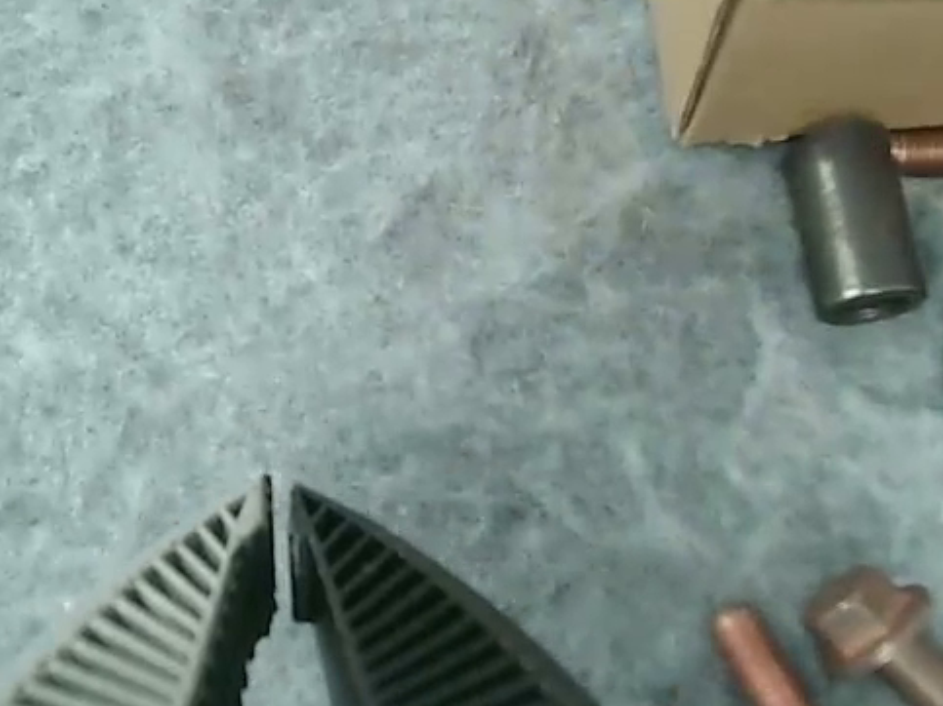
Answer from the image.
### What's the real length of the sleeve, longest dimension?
36 mm.

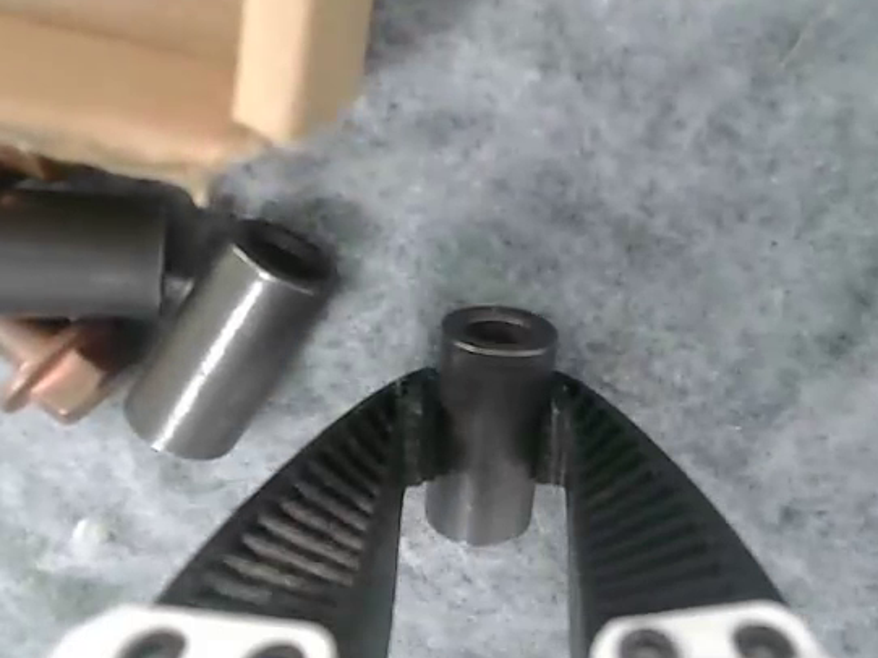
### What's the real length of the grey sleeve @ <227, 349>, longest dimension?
37 mm.

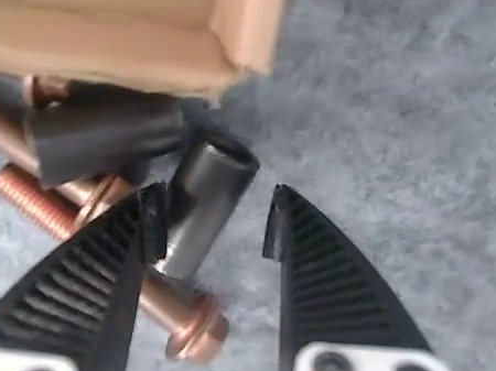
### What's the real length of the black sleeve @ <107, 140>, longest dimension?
34 mm.

